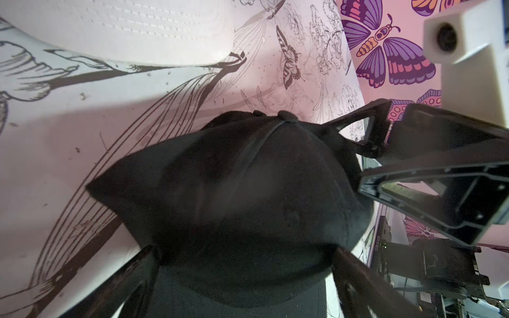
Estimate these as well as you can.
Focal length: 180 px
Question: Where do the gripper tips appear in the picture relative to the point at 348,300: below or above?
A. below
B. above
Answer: B

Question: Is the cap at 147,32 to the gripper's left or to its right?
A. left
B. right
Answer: A

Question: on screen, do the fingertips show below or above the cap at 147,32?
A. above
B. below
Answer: B

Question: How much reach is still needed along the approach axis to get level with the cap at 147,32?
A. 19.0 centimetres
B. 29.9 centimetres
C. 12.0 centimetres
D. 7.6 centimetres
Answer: D

